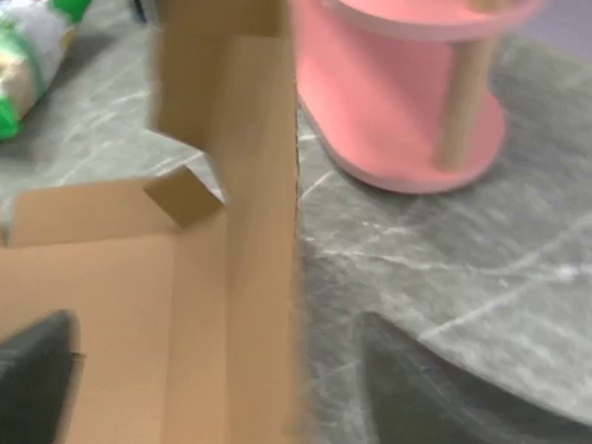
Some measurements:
Q1. In the picture, is moving to the cardboard seen at 176,278 from the centre a move towards or away from the right edge?
A1. away from

Q2. To slide the cardboard seen at 176,278 toward the centre of the photo, which side of it should you push on, right or left?
A2. left

